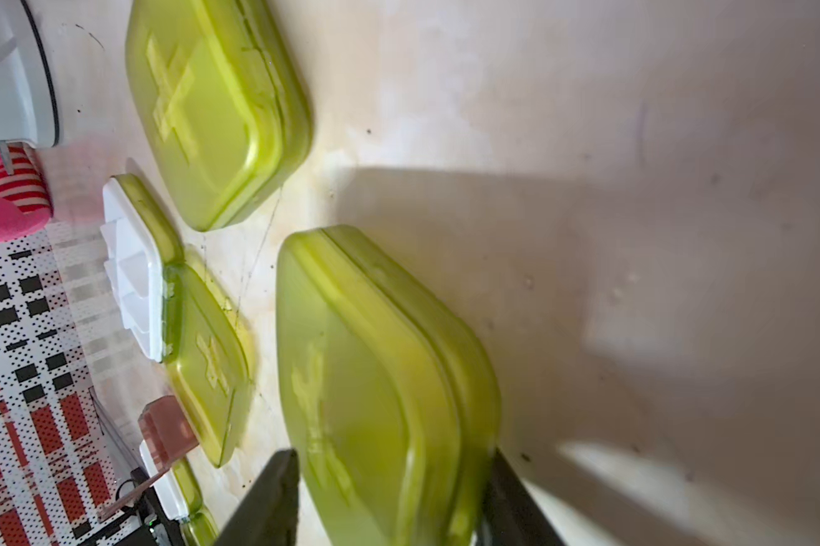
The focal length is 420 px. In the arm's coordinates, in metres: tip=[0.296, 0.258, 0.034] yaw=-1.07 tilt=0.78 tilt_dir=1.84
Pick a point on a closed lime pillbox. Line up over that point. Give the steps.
Closed lime pillbox: pixel (372, 383)
Spot straight below the gripper: (382, 485)
Error right in the image: about 0.002 m
Error up in the image: about 0.029 m
Image right, in the arm's axes = (cos(yaw), sin(yaw)) = (cos(-1.07), sin(-1.07)) = (0.480, -0.877)
Image up, in the arm's axes = (-sin(yaw), cos(yaw)) = (0.877, 0.480)
Move = error right * image right + error up * image up = 0.002 * (0.480, -0.877) + 0.029 * (0.877, 0.480) = (0.026, 0.012) m
Target = tip + move = (0.296, 0.258) + (0.026, 0.012) = (0.322, 0.270) m
Distance to move = sqrt(0.026^2 + 0.012^2) = 0.029 m
Already lined up (within 0.02 m)? 0.029 >= 0.02, so no
